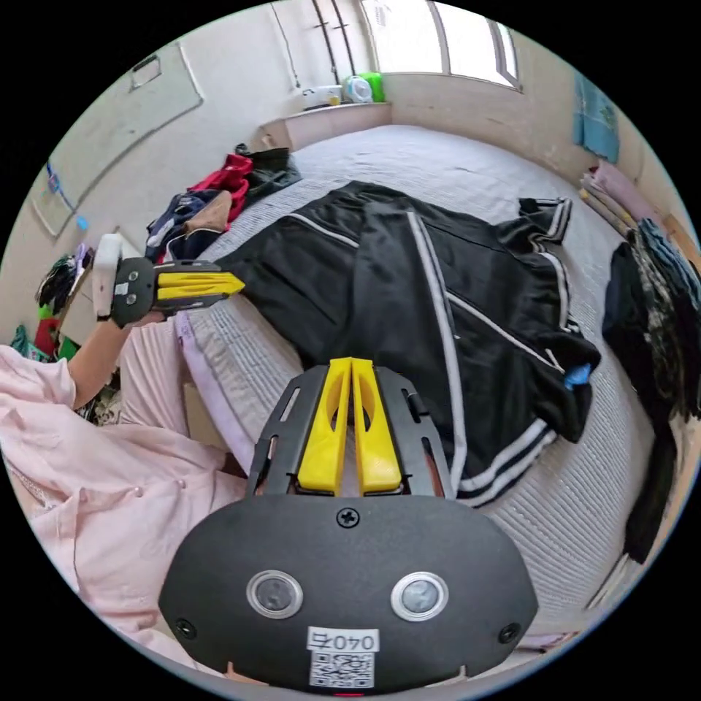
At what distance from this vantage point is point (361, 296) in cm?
27.2

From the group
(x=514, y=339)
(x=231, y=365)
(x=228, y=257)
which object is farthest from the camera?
(x=228, y=257)

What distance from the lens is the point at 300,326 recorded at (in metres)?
0.27

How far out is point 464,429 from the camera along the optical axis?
0.19 metres

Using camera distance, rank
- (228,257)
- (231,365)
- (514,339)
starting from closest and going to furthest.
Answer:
(514,339)
(231,365)
(228,257)

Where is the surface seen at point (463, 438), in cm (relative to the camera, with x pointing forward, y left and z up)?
(18.3, -11.6, -8.0)

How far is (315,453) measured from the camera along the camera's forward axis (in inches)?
2.64

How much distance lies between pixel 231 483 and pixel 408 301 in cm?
45.9

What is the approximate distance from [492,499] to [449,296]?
0.850 feet

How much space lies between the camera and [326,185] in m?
0.48

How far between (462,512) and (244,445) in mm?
268

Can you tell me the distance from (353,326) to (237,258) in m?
0.30

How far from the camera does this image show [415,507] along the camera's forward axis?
0.150 ft

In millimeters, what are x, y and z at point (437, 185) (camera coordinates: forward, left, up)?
(418, -243, 487)

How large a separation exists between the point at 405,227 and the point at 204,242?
0.50 m

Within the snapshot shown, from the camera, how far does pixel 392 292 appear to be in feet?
0.88

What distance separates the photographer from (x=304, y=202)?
446 mm

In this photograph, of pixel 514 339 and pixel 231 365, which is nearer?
pixel 514 339

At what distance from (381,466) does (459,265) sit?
13.00 inches

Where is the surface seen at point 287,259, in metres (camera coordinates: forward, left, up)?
(0.321, 0.111, 0.175)

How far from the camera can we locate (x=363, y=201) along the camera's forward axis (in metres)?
0.38

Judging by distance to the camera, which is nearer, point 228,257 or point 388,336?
point 388,336

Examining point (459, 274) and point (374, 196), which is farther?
point (374, 196)
